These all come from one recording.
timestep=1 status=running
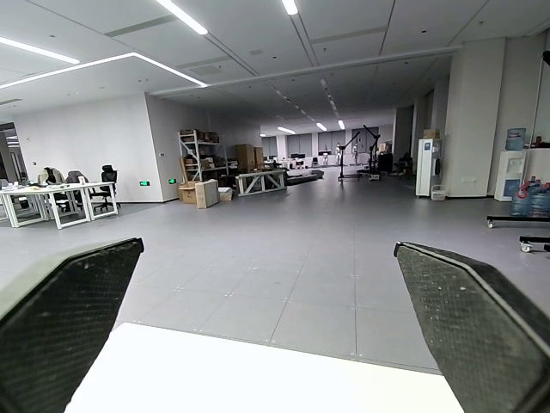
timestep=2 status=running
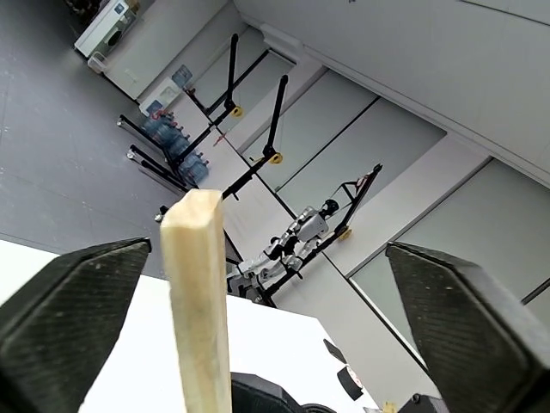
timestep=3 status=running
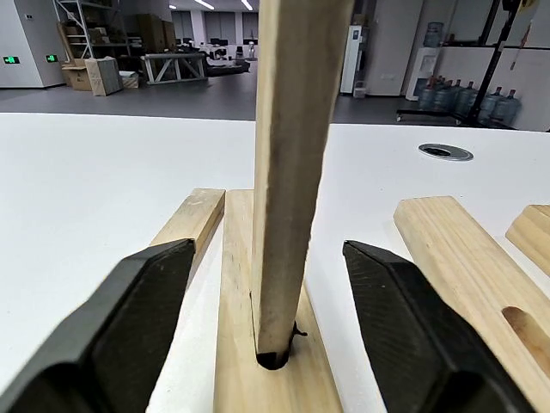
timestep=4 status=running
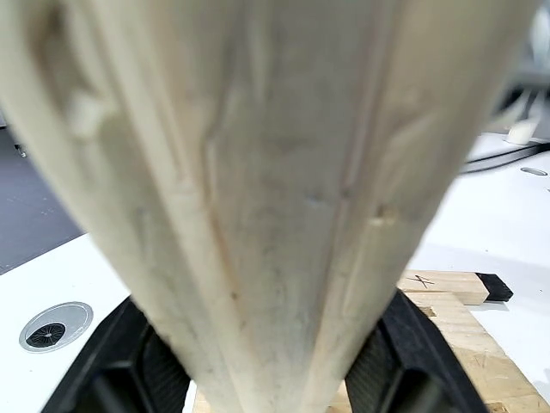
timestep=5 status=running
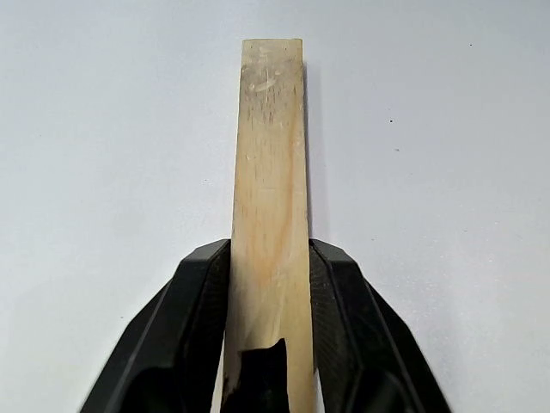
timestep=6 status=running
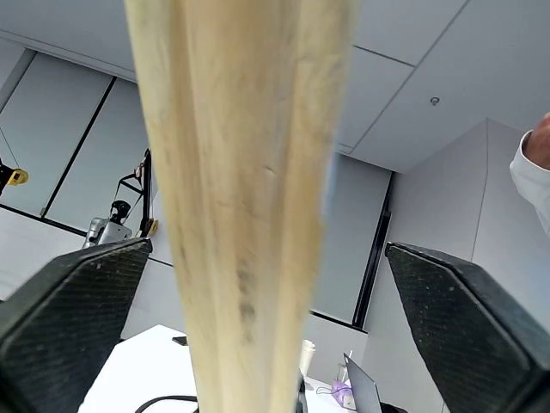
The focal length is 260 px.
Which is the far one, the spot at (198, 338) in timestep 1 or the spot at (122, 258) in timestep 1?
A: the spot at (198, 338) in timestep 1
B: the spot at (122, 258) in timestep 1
A

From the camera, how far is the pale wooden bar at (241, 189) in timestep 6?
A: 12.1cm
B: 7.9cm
B

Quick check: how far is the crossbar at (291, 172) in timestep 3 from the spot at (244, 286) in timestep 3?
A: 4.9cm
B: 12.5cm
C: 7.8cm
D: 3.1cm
C

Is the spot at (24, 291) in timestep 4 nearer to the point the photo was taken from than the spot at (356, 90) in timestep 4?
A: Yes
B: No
B

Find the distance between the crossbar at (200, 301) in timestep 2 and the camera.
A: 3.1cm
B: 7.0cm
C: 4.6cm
B

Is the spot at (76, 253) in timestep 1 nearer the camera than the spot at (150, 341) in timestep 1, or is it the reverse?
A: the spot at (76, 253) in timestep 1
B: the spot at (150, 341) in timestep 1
A

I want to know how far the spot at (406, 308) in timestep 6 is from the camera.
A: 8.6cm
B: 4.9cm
A

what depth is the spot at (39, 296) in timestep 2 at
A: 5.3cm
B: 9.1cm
A

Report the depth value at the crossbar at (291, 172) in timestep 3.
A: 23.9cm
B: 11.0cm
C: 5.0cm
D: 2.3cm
C

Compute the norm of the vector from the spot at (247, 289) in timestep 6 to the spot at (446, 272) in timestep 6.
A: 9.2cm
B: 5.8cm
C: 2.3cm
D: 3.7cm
B

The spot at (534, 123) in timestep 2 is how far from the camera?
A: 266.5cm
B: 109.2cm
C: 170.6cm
C

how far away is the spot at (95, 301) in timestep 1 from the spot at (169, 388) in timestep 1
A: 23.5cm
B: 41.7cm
B

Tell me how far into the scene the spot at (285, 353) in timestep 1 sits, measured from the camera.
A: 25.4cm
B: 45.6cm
B

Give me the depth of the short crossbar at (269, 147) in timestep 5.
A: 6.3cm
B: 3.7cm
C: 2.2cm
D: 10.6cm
D

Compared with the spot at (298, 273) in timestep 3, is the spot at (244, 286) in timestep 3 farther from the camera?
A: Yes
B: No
A

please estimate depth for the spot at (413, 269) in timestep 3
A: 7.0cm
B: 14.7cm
A

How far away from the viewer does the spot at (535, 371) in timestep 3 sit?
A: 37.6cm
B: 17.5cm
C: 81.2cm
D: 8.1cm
D

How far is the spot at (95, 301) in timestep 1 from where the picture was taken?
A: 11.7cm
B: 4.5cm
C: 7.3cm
C

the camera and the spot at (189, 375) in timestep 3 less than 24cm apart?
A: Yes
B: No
A

